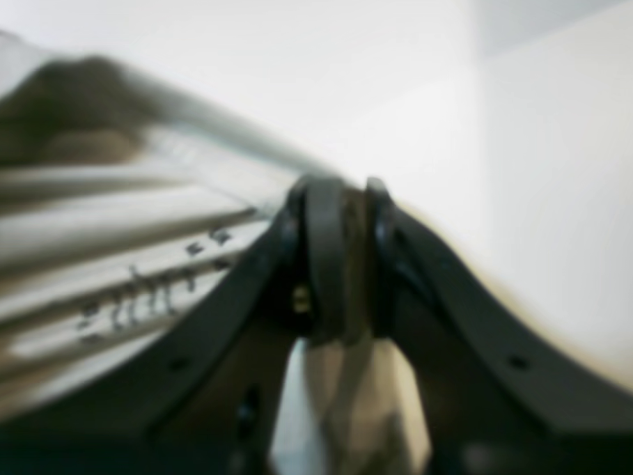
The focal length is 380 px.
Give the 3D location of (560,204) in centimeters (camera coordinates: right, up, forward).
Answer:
(7.9, 1.1, 11.6)

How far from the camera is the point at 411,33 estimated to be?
11.4cm

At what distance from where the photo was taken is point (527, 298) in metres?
0.115

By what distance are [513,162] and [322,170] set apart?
0.200 ft

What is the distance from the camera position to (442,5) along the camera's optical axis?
0.375 feet

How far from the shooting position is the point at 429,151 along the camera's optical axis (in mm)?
114

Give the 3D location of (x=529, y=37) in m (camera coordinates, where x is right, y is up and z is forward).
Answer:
(0.069, 0.064, 0.115)

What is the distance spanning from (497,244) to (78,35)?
0.135 meters

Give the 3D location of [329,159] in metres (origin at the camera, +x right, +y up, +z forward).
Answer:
(0.004, 0.023, 0.113)

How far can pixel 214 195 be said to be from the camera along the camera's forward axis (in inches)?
4.22

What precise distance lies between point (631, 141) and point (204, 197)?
0.449 feet

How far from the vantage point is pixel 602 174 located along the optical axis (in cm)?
11.6

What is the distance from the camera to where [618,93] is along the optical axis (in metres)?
0.116

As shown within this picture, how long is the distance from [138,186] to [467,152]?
0.313ft

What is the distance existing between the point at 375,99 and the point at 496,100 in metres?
0.039

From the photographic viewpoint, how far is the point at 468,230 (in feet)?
0.376

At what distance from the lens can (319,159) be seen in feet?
0.367

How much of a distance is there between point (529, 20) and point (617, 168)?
56 millimetres
